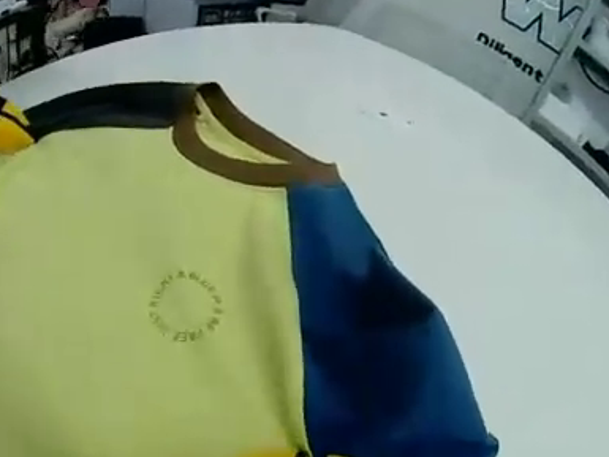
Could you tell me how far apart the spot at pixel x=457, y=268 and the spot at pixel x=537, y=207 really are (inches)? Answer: roughly 8.9in
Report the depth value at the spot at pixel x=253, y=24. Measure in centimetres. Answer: roughly 69.2cm
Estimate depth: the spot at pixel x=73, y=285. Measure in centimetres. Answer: roughly 13.2cm
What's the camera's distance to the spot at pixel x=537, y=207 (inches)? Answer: roughly 13.2in
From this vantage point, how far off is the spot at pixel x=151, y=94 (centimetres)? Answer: roughly 25.4cm
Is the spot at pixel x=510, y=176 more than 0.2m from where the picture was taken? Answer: yep
